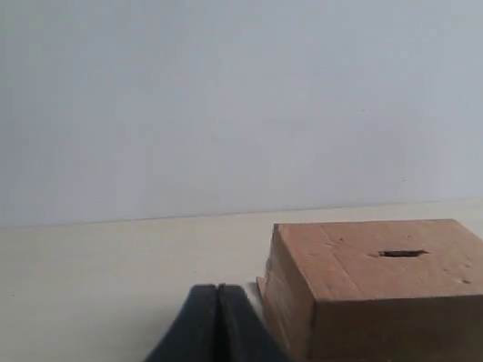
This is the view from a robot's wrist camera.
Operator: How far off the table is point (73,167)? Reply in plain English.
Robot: Its height is 9.1 centimeters.
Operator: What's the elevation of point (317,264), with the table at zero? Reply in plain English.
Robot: Its height is 10.5 centimeters.
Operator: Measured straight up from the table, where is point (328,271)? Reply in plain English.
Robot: It's 10.5 centimeters up.
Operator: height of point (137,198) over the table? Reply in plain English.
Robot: Its height is 3.5 centimeters.
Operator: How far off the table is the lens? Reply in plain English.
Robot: It's 30.4 centimeters up.
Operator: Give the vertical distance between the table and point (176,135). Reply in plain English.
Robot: Its height is 13.4 centimeters.
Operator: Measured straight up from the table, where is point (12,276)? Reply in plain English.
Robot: It's 0.0 centimeters up.
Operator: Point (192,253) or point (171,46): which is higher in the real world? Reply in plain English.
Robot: It's point (171,46).
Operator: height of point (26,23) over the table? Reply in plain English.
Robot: It's 28.3 centimeters up.
